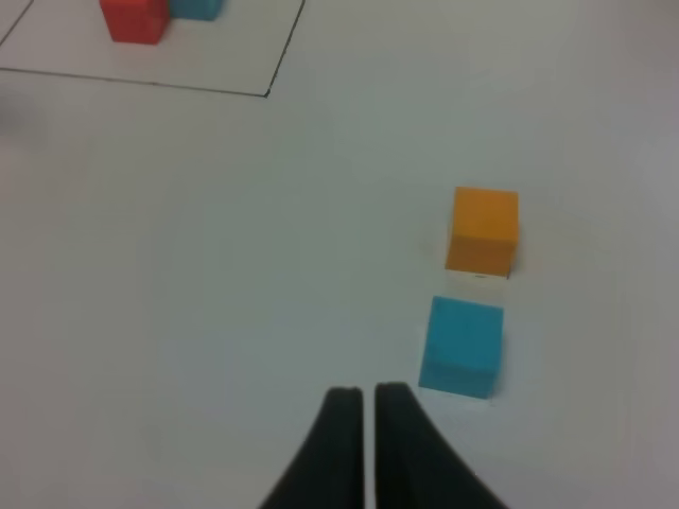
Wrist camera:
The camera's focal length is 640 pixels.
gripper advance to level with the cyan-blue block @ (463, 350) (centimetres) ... 20.5
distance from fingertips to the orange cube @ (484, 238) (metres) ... 0.289
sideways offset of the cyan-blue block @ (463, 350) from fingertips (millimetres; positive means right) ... 65
